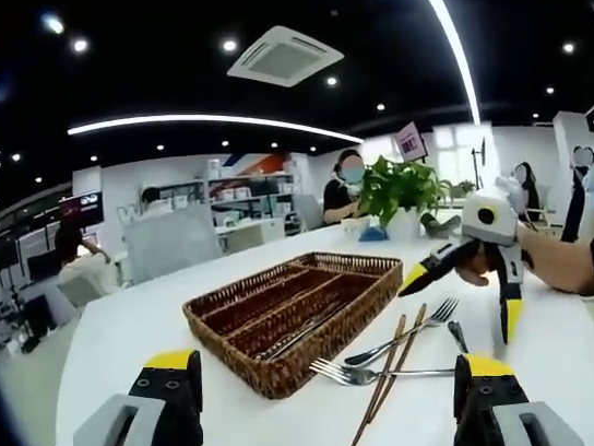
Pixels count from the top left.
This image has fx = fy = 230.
Give me the depth of the point at (x=474, y=198). Report lengths in centimetres.
21.4 cm from the camera.
From this vantage point, how far off is the point at (x=218, y=77) in centimetres?
237.6 cm or so.
The brown wicker cutlery tray at pixel (x=292, y=316) closer than the potted plant at pixel (x=399, y=190)?
yes
Tell me the distance from the camera to the point at (x=251, y=117). Report lengths in centimetres.
Estimated at 370.7 cm.
Check which of the point at (x=414, y=410) and the point at (x=479, y=375) is farther from the camera.
The point at (x=414, y=410) is further.
What distance separates the point at (x=446, y=155) from the camera in centimetres?
About 402.1 cm from the camera.
distance from camera to the point at (x=482, y=73) in centimetres?
About 202.9 cm from the camera.
How far is the point at (x=446, y=155) away from the potted plant at pixel (x=399, y=190) in centimetres?
About 452.6 cm apart.
